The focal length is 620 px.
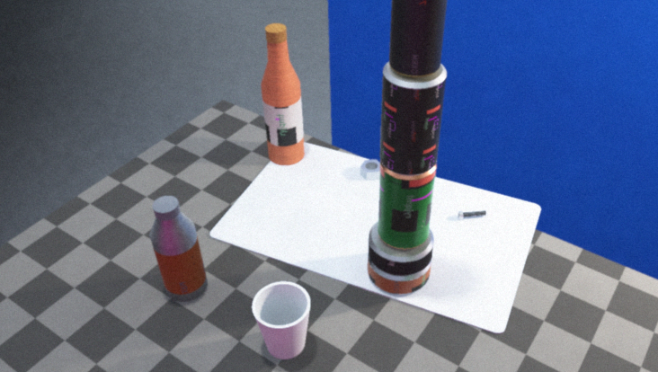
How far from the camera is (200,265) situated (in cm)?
80.7

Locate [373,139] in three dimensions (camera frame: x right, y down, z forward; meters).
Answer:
(0.109, -0.114, 1.526)

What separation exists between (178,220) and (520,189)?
2.746 feet

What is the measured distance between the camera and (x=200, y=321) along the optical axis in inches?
31.41

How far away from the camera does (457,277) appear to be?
837mm

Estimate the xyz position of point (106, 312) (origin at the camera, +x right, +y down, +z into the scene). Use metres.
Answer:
(-0.286, 0.162, 0.813)

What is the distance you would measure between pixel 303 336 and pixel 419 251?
178mm

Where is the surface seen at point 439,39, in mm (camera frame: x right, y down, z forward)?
(108, -144, 605)

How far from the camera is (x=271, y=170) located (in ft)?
3.343

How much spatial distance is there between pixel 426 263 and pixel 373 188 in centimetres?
21.5

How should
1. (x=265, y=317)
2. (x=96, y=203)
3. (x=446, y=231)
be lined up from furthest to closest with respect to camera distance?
(x=96, y=203)
(x=446, y=231)
(x=265, y=317)

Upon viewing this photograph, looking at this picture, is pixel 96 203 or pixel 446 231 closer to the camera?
pixel 446 231

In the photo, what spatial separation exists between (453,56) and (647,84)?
36.8 centimetres

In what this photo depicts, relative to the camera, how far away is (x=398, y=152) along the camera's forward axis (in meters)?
0.679

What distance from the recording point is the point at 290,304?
2.489ft

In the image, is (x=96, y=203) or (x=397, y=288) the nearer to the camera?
(x=397, y=288)

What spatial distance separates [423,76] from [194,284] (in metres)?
0.402

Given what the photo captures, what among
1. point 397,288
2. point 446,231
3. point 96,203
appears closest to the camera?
point 397,288

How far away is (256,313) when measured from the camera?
719 millimetres

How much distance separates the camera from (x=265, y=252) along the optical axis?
0.881 metres

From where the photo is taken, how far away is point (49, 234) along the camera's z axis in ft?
3.027

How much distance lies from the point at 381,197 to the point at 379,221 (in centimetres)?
4.3
